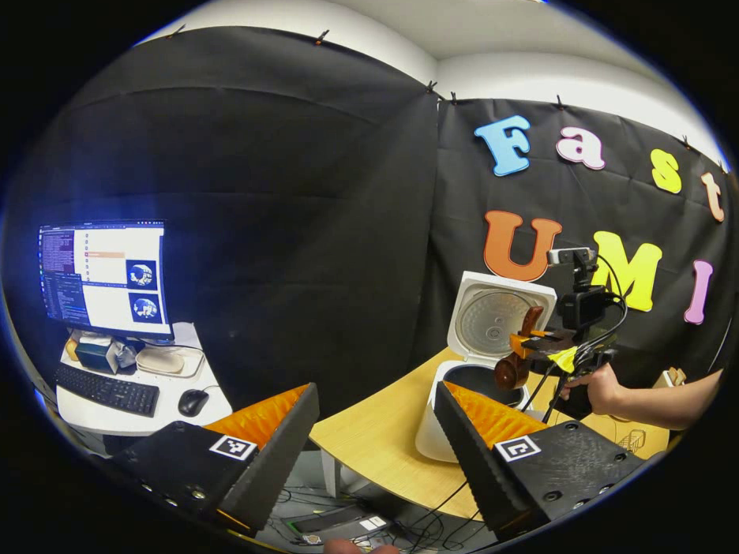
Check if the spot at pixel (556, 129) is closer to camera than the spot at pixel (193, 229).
No
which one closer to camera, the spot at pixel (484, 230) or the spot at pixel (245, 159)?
The spot at pixel (245, 159)
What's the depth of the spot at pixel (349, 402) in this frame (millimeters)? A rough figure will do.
1014 millimetres
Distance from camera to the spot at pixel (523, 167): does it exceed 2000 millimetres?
No
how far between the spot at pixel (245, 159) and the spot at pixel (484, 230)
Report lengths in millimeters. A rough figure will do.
897 millimetres
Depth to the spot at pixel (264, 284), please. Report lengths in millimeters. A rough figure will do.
704 millimetres
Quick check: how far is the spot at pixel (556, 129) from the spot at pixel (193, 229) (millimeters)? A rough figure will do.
1366 millimetres
